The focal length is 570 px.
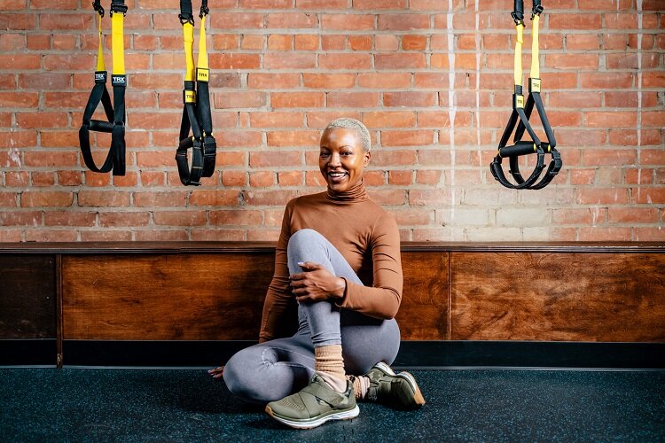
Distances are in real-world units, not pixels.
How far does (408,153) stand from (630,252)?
3.32 ft

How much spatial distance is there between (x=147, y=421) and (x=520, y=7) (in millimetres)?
1893

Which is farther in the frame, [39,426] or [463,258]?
[463,258]

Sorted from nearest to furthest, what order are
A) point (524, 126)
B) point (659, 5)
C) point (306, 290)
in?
1. point (306, 290)
2. point (524, 126)
3. point (659, 5)

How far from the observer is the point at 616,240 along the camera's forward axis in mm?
2570

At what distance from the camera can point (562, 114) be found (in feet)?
8.40

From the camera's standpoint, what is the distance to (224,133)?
8.48 ft

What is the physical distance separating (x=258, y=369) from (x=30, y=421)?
74 centimetres

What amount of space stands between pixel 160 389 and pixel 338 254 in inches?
34.7

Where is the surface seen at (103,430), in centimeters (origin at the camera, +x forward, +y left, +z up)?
(173, 70, -63)

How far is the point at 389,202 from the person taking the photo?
2584 mm

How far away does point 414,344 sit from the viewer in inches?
93.4

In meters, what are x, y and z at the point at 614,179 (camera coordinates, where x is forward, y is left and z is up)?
(2.57, -1.27, 0.19)

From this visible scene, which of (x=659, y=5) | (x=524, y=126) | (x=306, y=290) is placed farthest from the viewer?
(x=659, y=5)

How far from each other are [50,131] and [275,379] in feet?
5.33

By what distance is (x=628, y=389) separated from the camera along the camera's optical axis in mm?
2141

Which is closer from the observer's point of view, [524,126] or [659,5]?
[524,126]

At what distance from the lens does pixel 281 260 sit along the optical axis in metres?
2.08

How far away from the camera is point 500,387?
2.17m

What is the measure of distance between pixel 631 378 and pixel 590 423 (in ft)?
1.98

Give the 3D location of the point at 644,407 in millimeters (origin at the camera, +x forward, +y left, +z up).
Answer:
(1950, -1071, -638)

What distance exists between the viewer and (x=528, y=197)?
102 inches

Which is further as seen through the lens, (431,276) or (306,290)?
(431,276)
